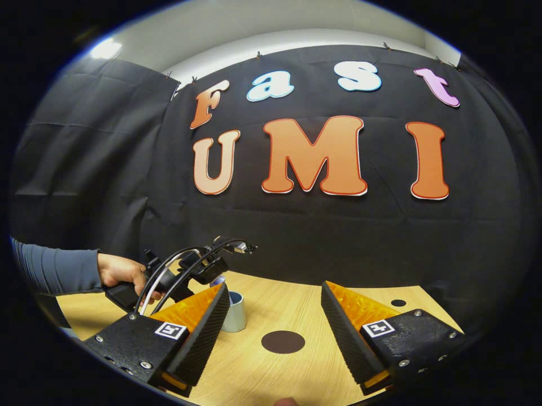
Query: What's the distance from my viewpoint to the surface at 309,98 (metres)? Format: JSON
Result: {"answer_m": 0.562}
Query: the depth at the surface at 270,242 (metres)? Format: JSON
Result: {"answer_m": 0.609}
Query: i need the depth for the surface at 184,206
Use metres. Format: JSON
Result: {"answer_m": 0.792}
